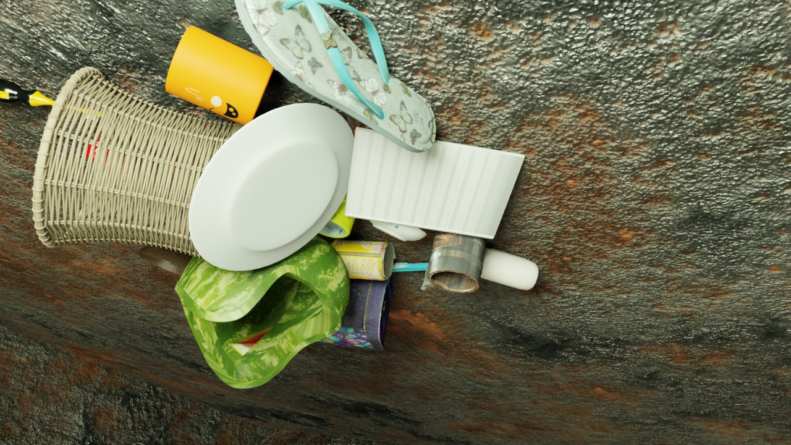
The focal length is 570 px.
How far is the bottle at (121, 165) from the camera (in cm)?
90.9
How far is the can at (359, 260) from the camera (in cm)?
98.3
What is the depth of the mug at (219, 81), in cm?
64.9
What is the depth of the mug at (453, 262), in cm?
84.8
